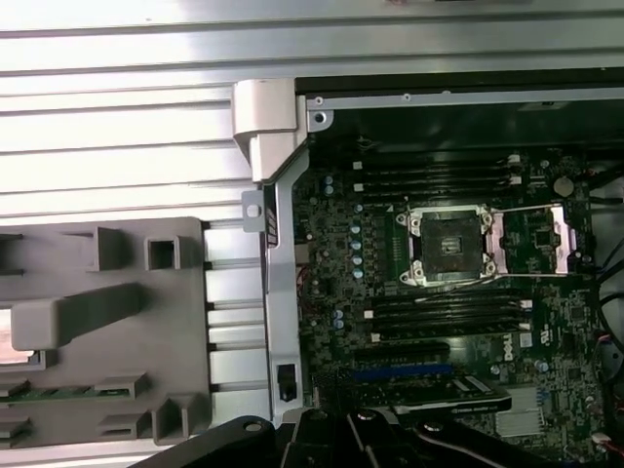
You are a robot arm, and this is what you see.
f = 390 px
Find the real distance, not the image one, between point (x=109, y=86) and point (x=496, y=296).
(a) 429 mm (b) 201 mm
a
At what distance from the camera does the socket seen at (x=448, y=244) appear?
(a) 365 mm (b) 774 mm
a
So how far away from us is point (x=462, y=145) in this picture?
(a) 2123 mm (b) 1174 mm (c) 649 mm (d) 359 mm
d
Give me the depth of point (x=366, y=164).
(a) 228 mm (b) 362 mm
b
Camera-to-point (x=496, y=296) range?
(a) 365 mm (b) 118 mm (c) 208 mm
a
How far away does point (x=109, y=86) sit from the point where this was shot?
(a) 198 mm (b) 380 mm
b
